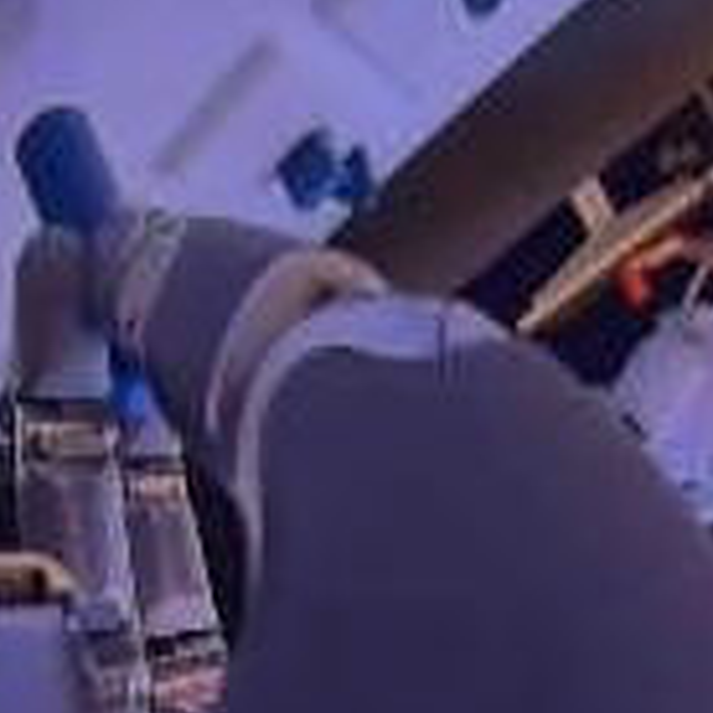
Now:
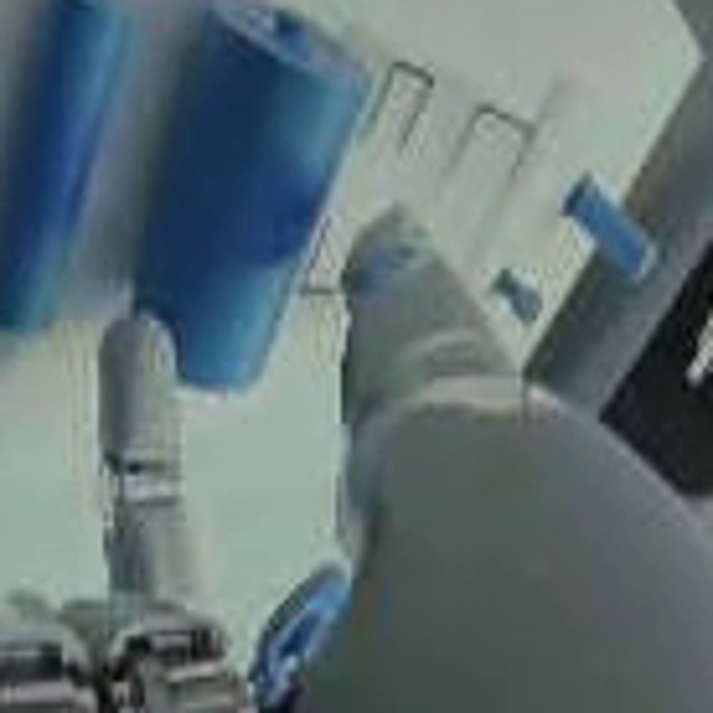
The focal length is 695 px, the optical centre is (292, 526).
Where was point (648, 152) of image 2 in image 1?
out of view
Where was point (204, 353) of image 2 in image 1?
out of view
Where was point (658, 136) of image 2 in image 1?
out of view
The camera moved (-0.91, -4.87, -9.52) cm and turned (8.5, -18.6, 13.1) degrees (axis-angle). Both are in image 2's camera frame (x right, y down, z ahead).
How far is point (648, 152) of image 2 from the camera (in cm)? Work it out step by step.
Same point in image 1: out of view, so can't triangulate
Estimated depth ≈ 34.5 cm
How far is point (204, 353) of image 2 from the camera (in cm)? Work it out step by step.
Same point in image 1: out of view, so can't triangulate
Estimated depth ≈ 14.3 cm
